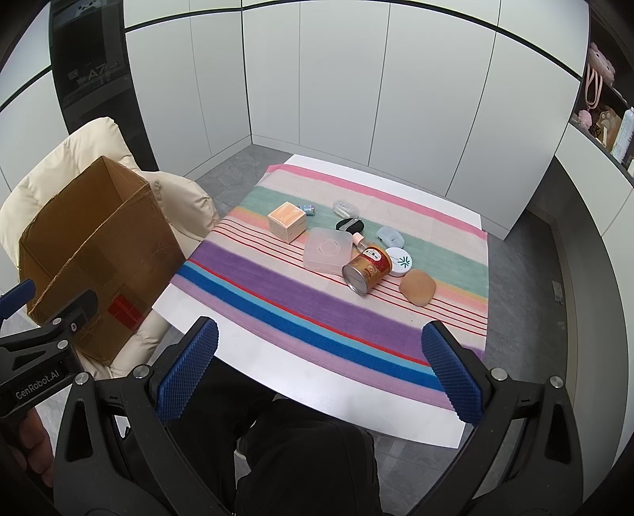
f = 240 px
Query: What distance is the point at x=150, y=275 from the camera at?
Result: About 366 mm
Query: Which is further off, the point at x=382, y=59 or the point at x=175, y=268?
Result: The point at x=382, y=59
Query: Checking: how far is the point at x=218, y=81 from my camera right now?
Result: About 1096 mm
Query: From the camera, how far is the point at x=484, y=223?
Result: About 1116 mm
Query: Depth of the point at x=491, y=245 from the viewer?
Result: About 1080 mm
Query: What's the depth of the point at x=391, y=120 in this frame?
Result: About 1042 mm
